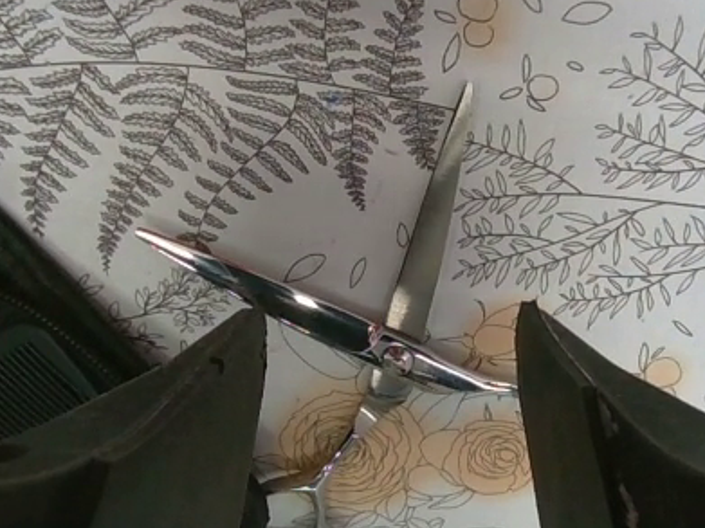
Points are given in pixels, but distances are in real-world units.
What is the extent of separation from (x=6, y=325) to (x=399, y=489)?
11.4cm

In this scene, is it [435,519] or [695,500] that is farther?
[435,519]

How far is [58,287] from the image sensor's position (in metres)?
0.18

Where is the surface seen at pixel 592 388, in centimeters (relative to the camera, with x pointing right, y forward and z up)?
(3.3, 9.6, -1.7)

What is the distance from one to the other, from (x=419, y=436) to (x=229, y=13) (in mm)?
121

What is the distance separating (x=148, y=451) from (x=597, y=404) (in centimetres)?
5.6

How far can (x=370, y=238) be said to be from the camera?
177 mm

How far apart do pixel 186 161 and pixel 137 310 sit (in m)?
0.04

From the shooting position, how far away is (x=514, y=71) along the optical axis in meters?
0.16

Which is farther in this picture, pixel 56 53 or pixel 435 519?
pixel 435 519

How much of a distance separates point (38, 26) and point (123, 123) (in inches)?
1.08

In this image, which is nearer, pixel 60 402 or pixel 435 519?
pixel 60 402

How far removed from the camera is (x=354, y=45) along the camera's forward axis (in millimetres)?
158

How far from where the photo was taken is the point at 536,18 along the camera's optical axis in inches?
6.04

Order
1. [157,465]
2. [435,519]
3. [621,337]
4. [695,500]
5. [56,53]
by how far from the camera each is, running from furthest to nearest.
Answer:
[435,519]
[621,337]
[56,53]
[157,465]
[695,500]

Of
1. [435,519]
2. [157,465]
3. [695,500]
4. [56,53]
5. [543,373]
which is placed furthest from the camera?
[435,519]

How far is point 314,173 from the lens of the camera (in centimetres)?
17.1

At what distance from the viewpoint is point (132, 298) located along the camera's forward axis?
0.613 ft

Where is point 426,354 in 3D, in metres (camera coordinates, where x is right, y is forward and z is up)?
(0.020, 0.188, -0.024)

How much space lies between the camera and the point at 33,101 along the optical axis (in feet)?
0.55

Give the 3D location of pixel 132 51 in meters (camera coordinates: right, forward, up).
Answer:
(-0.050, 0.162, 0.048)

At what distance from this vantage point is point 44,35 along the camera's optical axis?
0.530 ft

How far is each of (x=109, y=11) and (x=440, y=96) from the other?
0.08 meters
